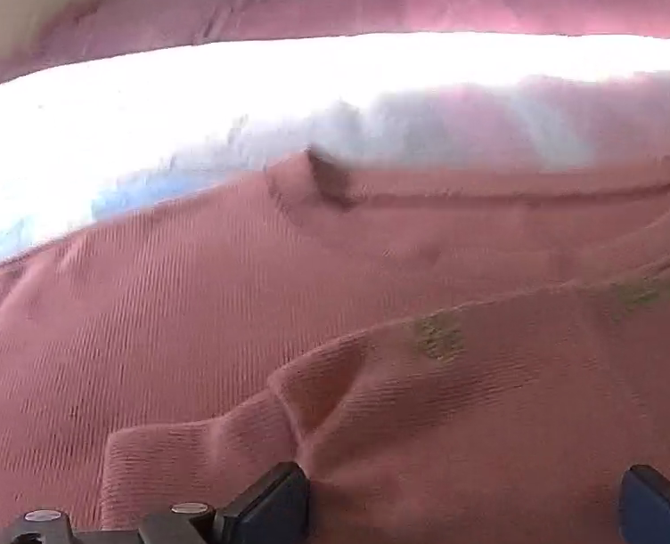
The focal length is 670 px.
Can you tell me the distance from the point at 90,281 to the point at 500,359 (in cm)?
14.5

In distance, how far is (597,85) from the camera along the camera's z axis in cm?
34.7

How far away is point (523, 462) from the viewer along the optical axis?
6.01 inches

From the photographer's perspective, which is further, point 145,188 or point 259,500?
point 145,188

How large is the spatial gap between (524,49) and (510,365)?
28.4cm

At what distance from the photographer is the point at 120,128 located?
33.6cm

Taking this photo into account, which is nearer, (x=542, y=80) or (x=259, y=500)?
(x=259, y=500)

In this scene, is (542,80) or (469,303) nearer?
(469,303)

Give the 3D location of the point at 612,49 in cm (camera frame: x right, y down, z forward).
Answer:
(17.9, -15.4, 40.1)

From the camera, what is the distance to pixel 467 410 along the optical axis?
16.7 cm

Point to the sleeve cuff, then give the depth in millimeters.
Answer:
[183,467], 159 millimeters

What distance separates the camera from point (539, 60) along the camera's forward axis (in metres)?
0.381

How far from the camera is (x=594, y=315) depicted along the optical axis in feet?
0.630

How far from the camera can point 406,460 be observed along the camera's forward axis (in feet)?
0.511

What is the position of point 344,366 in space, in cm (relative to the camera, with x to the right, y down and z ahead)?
(0.2, 2.6, 18.3)

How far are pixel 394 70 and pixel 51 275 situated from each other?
22.7 centimetres

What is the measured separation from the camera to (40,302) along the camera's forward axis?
222 millimetres

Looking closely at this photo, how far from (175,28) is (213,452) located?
4.692 ft
